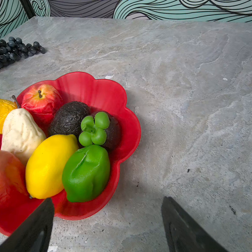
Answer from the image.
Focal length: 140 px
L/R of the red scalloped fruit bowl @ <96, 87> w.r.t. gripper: Left
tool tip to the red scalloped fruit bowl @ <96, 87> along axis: 21 cm
